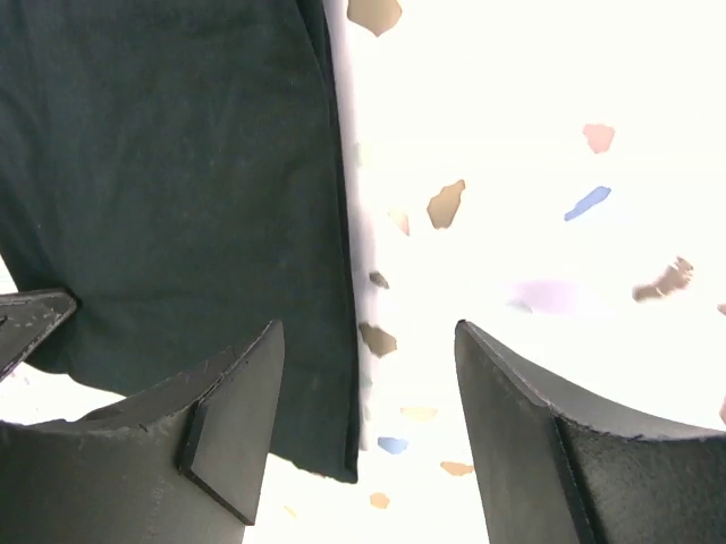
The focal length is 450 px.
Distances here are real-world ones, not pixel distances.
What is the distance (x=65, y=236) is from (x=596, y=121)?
0.289 meters

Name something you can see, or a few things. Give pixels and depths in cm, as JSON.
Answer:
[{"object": "black shirt", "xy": [170, 170], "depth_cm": 21.4}]

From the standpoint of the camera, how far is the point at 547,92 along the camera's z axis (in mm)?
134

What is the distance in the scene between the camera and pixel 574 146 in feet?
0.447

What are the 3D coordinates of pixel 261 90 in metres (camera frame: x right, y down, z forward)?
(-0.044, -0.075, 0.176)

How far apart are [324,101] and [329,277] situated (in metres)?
0.070

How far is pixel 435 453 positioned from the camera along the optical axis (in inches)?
8.11

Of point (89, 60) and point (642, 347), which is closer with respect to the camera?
point (642, 347)

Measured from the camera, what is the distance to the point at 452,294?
173mm

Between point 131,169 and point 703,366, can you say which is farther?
point 131,169

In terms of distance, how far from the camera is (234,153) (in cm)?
19.4

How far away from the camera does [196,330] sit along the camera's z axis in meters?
0.240

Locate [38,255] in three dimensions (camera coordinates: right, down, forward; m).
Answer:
(-0.215, -0.015, 0.283)

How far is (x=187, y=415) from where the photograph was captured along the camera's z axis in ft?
0.244

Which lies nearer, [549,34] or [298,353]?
[549,34]

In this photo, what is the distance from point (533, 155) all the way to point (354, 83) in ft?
0.226

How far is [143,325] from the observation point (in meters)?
0.258

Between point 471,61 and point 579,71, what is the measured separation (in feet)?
0.107
